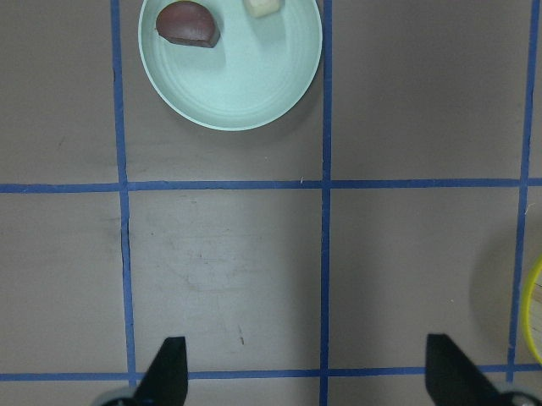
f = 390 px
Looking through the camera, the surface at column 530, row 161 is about 47.5 centimeters away.
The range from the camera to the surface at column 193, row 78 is 45.1 centimeters.
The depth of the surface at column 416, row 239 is 48.2 centimeters.
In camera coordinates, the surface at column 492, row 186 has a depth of 47.7 centimeters.
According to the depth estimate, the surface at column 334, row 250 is 48.1 centimeters from the camera.
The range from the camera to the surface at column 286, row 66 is 45.2 centimeters.
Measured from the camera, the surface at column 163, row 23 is 41.0 centimeters away.
